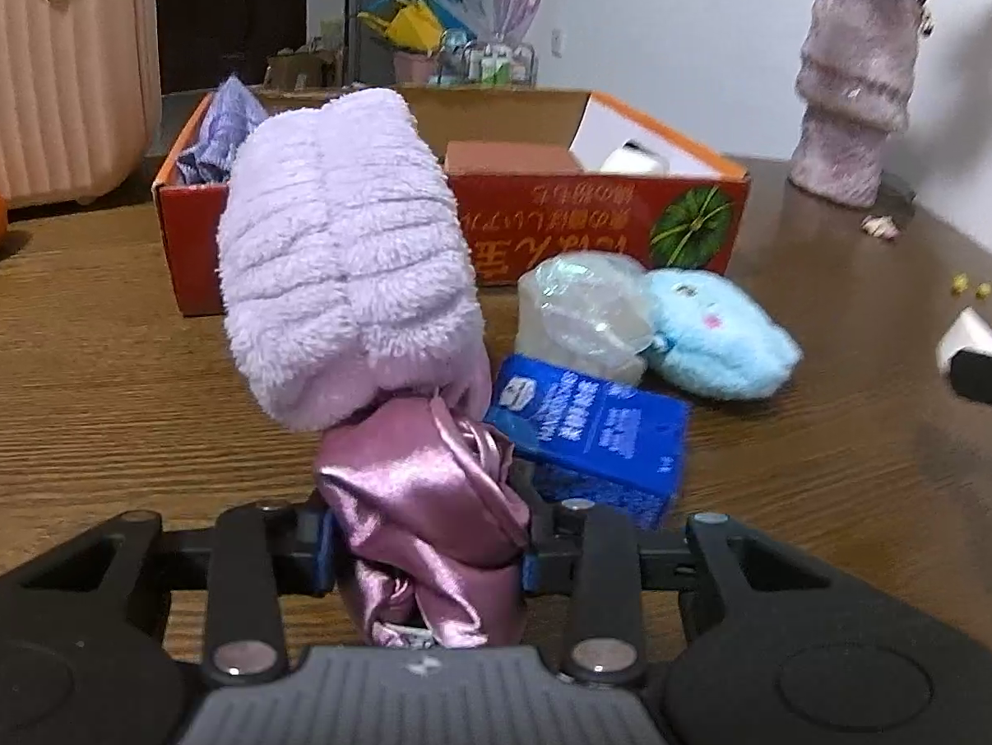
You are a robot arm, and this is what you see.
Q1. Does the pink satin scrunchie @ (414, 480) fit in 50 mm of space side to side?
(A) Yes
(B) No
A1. A

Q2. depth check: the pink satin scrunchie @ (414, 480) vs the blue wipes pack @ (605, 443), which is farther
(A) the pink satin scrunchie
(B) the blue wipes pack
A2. B

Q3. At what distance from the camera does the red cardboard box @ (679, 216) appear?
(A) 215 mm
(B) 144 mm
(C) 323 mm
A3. C

